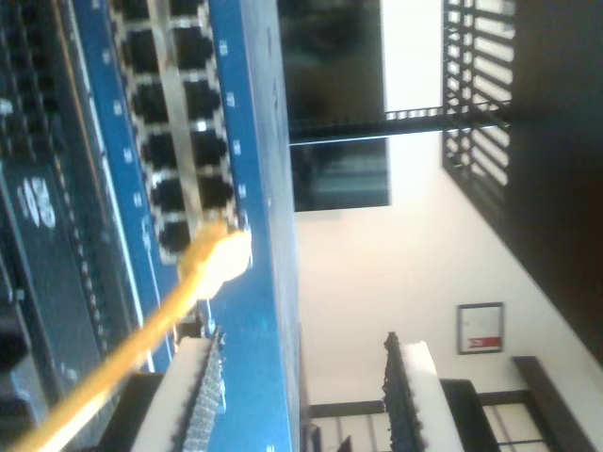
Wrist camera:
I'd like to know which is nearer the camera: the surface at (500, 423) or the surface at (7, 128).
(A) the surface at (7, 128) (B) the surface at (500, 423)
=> (A)
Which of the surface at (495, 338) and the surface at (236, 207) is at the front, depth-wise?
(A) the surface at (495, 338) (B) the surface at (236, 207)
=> (B)
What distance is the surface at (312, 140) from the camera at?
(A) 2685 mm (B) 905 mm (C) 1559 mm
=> (B)
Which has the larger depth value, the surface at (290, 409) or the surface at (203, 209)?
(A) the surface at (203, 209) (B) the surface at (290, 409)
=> (B)
